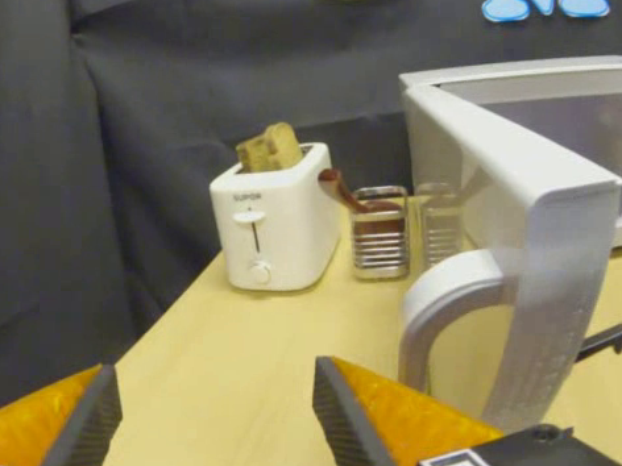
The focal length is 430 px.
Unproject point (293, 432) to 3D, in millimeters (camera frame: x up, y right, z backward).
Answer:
(-196, -5, -327)

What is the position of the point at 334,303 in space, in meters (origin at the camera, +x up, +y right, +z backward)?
(-0.102, 0.032, -0.530)

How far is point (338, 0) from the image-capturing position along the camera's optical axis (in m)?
0.749

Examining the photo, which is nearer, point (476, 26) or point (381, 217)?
point (381, 217)

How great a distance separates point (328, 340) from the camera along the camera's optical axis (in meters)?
0.458

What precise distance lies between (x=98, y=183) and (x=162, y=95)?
0.269 metres

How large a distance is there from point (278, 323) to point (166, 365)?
0.144 m

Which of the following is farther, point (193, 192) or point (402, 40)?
point (193, 192)

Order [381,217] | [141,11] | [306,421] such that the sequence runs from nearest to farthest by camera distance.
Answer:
[306,421] < [381,217] < [141,11]

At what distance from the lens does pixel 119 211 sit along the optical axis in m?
0.926

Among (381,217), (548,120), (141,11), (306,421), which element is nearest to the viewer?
(306,421)

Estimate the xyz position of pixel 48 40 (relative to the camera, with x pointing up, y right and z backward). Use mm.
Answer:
(453, -532, -660)

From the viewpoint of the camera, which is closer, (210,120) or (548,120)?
(548,120)

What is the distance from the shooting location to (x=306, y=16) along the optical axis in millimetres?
760

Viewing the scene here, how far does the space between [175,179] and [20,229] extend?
36.3 cm

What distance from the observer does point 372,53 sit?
786mm

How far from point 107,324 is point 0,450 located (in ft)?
2.953

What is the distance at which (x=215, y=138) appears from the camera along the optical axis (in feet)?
2.789

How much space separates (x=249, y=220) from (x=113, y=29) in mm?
644

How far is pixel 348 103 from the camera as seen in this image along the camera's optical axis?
0.818 meters

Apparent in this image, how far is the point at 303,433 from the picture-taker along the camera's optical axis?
324 millimetres

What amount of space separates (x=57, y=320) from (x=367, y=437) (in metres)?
0.823

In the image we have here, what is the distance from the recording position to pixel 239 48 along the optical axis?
78.1 cm
